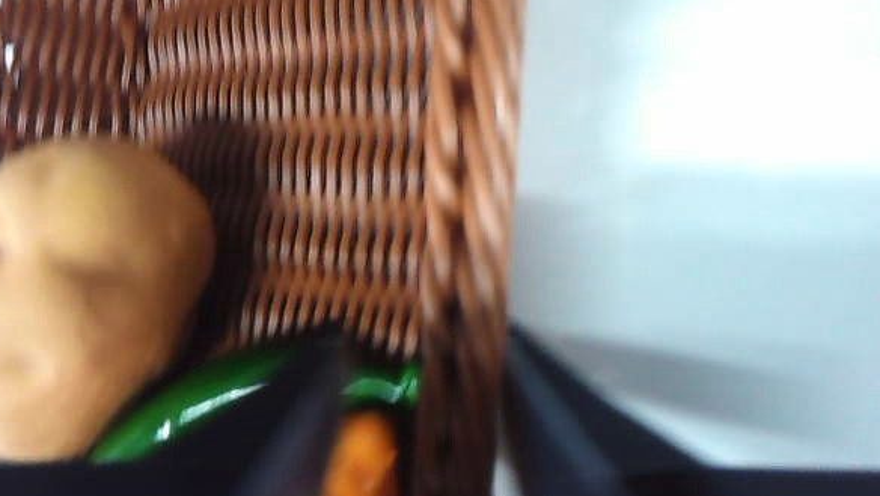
If x were measured leftward from the right edge, which of the tan potato at pixel [65, 297] and the image centre would have the higher x, the object or the centre? Answer: the object
If the tan potato at pixel [65, 297] tows the orange corn at pixel [357, 493] behind it, which way is the pair heading in the image, left or right? Answer: left
